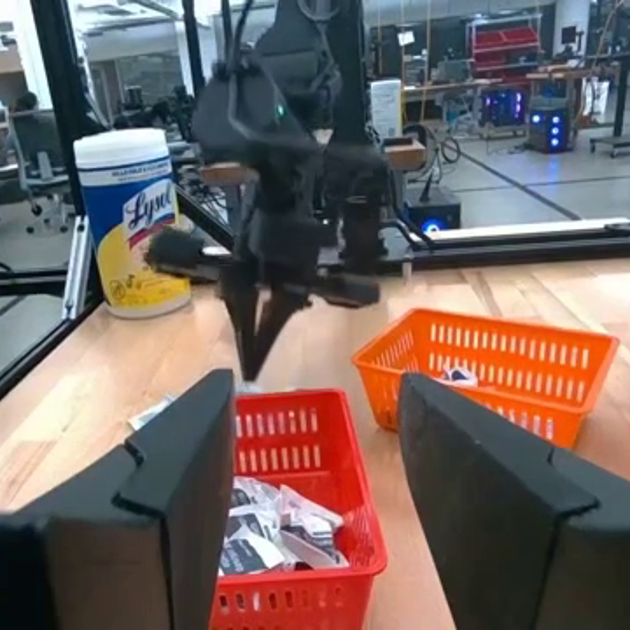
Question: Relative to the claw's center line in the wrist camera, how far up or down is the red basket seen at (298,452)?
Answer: 16.3 cm down

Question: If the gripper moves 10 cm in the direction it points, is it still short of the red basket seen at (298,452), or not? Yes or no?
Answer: yes

